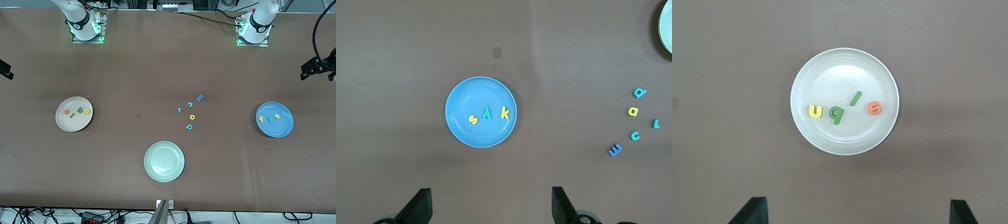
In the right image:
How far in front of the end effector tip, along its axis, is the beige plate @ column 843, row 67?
The fingertips would draw even with the beige plate @ column 843, row 67 after a forward move of 42.4 cm.

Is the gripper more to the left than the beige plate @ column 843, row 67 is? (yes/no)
No

